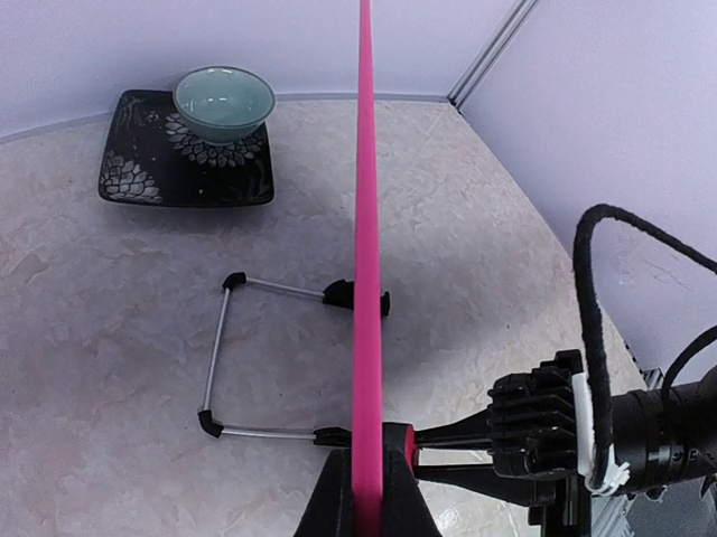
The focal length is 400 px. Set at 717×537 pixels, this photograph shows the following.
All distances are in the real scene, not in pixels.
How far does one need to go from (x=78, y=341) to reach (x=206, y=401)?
4.99 inches

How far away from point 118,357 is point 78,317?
5.4 centimetres

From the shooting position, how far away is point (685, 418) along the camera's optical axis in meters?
0.144

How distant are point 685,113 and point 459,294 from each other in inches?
20.22

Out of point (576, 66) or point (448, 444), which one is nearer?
point (448, 444)

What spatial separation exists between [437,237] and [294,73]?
1.096ft

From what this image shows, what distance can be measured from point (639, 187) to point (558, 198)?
17.6 cm

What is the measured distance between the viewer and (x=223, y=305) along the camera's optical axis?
0.356 meters

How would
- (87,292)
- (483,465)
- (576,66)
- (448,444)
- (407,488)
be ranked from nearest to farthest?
(407,488)
(483,465)
(448,444)
(87,292)
(576,66)

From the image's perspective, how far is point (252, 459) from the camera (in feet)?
0.970

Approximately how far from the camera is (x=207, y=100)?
0.431m

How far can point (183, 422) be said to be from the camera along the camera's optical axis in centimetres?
28.8

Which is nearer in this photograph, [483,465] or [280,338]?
[483,465]

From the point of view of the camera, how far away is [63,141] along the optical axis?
0.366m

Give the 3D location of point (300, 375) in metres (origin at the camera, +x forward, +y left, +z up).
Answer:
(0.354, 0.054, -0.098)

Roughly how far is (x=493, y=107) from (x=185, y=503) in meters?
0.870

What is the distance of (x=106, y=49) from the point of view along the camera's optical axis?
1.165ft

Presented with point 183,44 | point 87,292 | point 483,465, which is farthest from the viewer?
point 183,44

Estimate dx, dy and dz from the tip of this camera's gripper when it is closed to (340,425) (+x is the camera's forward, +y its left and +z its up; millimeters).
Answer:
(247, 19, -92)

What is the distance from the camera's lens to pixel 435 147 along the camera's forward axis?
2.144 feet

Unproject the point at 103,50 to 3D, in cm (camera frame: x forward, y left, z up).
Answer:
(35.4, 30.7, 26.2)

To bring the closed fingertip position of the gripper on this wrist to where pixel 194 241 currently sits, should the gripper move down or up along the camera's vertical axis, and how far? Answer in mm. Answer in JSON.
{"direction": "up", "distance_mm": 79}

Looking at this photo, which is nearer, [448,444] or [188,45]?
[448,444]

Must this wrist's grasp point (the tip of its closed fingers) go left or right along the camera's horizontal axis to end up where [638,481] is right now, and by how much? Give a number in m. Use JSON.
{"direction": "right", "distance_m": 0.142}

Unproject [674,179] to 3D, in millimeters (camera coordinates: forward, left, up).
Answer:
(521, -546, 156)

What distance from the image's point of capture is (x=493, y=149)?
81.6 centimetres

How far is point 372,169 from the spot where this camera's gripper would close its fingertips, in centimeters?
8.5
